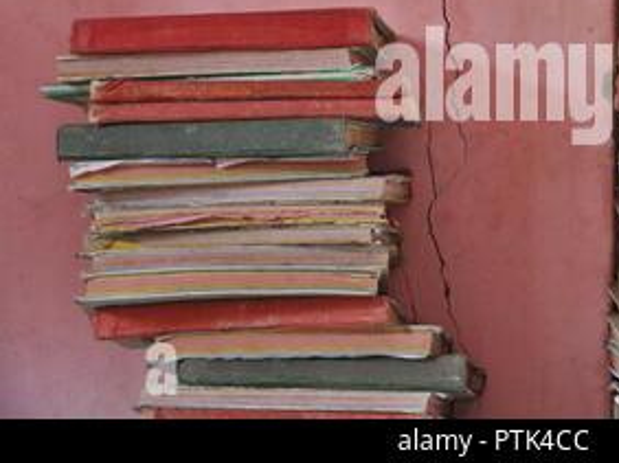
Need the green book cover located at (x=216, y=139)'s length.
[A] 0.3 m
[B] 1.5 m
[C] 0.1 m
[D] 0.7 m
[A]
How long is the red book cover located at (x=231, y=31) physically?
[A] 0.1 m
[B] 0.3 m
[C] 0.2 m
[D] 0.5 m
[B]
